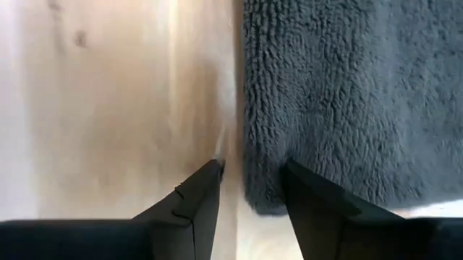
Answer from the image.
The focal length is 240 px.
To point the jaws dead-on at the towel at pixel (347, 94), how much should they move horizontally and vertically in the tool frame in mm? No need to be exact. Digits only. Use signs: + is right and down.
(43, -34)
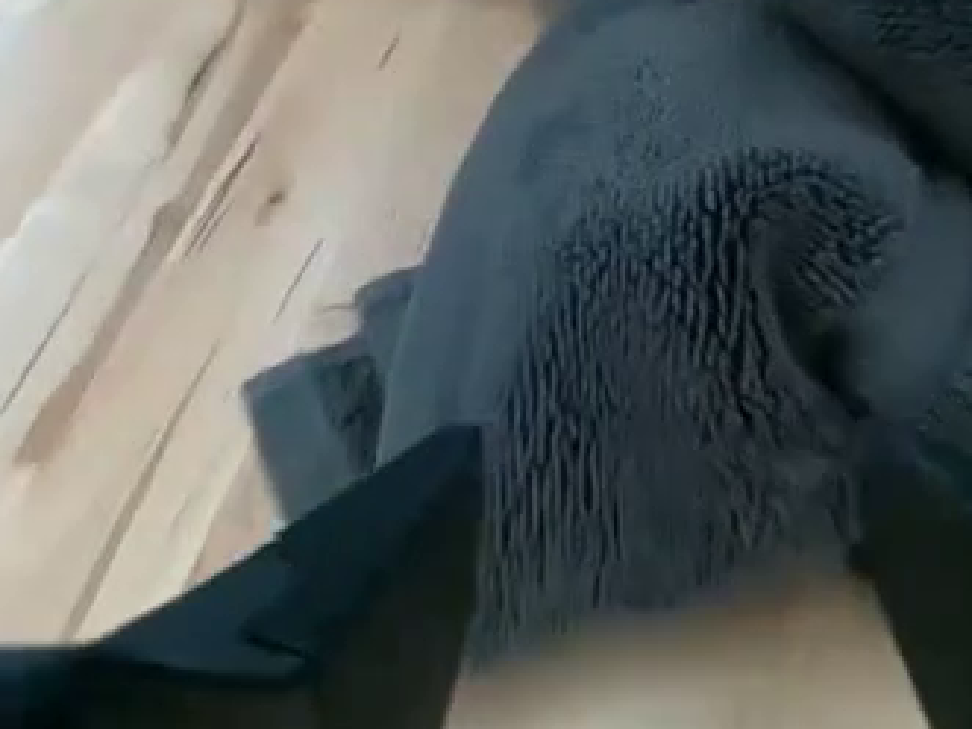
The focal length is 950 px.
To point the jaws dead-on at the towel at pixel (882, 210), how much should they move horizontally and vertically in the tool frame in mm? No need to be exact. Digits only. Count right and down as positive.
(38, -16)
